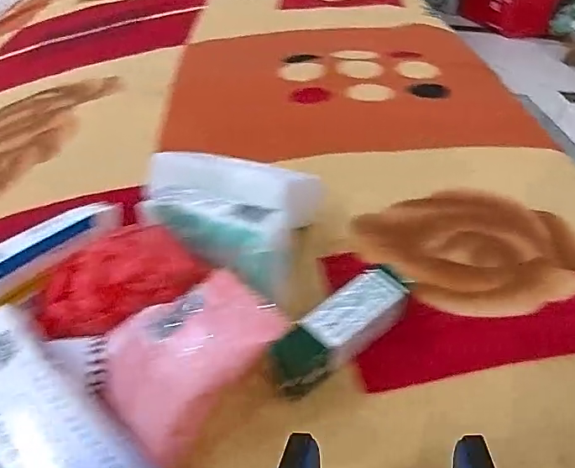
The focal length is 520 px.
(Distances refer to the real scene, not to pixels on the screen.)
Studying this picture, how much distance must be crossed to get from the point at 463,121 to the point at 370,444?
0.280m

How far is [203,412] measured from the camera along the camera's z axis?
0.187 meters

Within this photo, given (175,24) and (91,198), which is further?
(175,24)

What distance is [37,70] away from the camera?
0.537m

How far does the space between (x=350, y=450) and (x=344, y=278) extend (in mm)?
96

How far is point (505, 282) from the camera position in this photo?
26.2cm

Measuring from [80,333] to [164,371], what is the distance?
0.049 metres

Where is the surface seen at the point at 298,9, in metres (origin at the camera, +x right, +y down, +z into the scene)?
(0.003, -0.279, 0.602)

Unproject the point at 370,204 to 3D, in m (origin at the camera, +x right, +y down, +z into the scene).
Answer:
(0.050, -0.018, 0.313)

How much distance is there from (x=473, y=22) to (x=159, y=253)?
2.175 meters

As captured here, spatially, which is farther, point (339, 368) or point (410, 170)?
point (410, 170)

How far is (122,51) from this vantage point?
539 millimetres

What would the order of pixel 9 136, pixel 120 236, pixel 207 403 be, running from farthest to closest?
pixel 9 136
pixel 120 236
pixel 207 403

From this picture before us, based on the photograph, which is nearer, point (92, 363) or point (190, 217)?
point (92, 363)

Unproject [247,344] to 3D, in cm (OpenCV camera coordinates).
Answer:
(-1.5, 4.0, 18.9)

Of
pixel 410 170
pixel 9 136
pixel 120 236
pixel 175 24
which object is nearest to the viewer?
pixel 120 236

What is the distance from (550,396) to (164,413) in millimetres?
172

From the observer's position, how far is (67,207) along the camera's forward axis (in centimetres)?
33.5

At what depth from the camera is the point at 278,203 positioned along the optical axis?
0.249 metres

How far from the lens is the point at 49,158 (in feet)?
1.260

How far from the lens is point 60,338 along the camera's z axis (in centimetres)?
21.2

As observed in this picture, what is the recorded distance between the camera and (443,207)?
30.8 cm

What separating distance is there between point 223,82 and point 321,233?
0.218 meters
